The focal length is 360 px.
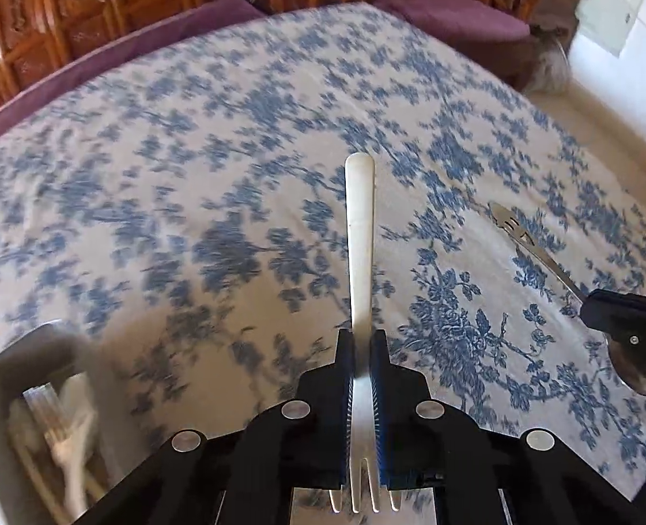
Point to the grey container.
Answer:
(12, 362)

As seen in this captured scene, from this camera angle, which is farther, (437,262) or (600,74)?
(600,74)

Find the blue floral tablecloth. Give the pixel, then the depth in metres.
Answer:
(191, 161), 0.321 metres

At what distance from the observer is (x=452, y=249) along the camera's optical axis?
0.264 meters

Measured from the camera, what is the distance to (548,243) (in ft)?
0.868

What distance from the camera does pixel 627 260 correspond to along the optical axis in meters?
0.252

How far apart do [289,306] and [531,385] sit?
0.178 metres

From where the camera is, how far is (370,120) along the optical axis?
0.349m

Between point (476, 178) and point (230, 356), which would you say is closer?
point (230, 356)

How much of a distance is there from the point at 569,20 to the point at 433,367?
175.0cm

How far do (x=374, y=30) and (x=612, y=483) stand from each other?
0.661 meters

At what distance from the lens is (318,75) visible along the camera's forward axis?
0.403m

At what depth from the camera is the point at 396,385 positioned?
0.291 ft

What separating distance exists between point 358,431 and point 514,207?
25.8 cm

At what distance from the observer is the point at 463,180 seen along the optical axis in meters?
0.304

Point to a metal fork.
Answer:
(361,253)

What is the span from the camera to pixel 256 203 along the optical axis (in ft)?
0.955

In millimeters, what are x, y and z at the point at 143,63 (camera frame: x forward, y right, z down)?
(459, -305, -318)

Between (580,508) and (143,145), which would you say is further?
(143,145)

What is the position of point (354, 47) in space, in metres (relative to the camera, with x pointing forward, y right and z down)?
(0.452, 0.039, -0.316)
